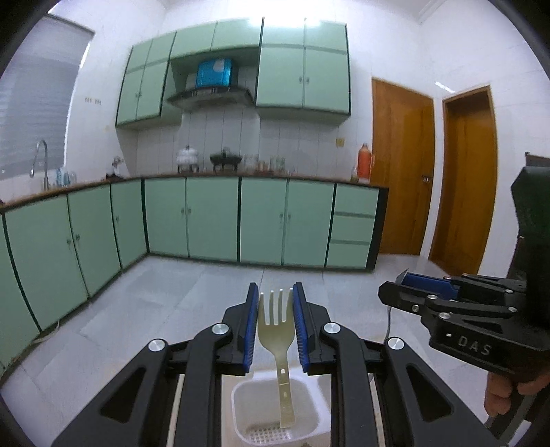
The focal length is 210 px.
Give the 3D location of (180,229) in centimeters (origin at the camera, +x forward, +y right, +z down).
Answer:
(173.4, -82.9, -4.4)

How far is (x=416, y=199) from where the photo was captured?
80.68 inches

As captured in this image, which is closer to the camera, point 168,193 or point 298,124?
point 168,193

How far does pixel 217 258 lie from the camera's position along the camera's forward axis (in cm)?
179.3

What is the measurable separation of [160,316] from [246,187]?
1109 millimetres

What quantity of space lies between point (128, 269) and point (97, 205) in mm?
686

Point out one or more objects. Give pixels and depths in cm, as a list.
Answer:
- pale fork [277, 332]: 11.4 cm
- white utensil holder [241, 409]: 13.7 cm
- orange flask [364, 162]: 164.7 cm

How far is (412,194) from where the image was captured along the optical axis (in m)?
2.037

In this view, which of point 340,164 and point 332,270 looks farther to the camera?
point 340,164

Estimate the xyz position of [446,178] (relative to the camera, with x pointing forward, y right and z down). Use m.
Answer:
(1.812, 2.025, -0.651)

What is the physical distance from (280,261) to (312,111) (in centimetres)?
129.9

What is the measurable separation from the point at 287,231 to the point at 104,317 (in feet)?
4.899

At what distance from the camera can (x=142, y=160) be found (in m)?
2.069

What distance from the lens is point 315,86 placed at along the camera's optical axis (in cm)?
140.1

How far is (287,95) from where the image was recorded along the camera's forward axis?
4.728 feet

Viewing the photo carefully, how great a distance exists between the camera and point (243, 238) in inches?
67.89

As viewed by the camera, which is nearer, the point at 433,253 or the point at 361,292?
the point at 361,292

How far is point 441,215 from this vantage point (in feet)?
6.342
